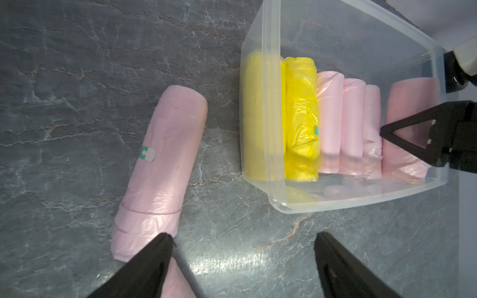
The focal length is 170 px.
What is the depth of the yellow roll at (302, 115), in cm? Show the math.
Physical size ≈ 13.7 cm
Edge pixels: (302, 57), (302, 181)
Size in the image = 181 − 57 = 124 px
Distance = focal length × physical size ÷ size in the image = 170 × 13.7 ÷ 124 = 18.8 cm
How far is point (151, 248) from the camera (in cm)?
7.9
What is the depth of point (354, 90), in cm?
23.1
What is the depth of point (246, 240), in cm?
21.9
